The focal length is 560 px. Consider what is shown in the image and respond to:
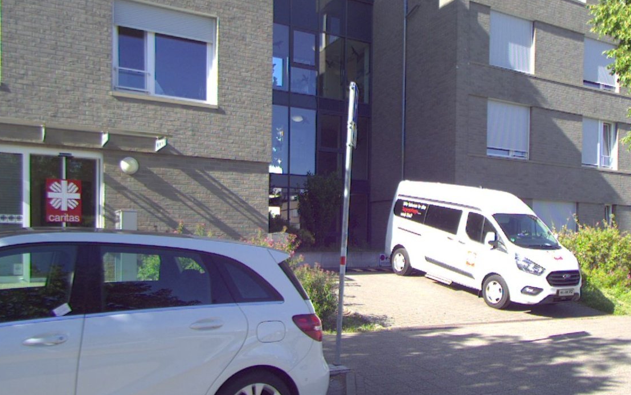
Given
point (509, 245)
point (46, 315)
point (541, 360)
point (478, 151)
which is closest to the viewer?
point (46, 315)

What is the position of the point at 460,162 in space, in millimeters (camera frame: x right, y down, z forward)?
(4627, -1076, 17724)

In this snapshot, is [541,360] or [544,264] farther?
[544,264]

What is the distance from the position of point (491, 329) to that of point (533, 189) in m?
11.5

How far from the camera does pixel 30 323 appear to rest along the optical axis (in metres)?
3.30

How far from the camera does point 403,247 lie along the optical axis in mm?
13895

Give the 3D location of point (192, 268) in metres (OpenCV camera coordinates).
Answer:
(-0.85, 0.48, 3.96)

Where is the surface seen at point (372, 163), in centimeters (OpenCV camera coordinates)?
(222, -124, 2185)

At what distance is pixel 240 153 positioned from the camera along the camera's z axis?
12409 mm

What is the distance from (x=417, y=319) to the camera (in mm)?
9705

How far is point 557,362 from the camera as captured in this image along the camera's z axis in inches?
273

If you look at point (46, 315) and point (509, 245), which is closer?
point (46, 315)

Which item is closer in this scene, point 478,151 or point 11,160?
point 11,160

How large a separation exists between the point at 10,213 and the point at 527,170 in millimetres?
15483

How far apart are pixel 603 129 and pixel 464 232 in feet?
41.5

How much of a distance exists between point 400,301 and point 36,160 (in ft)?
32.9

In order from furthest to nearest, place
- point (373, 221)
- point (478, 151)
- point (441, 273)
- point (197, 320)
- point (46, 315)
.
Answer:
point (373, 221)
point (478, 151)
point (441, 273)
point (197, 320)
point (46, 315)

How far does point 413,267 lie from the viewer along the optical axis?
1525 cm

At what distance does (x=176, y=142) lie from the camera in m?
11.8

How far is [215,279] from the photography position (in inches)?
157

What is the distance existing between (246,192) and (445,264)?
4.75 meters

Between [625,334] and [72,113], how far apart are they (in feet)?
34.6

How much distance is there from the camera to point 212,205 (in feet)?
39.9
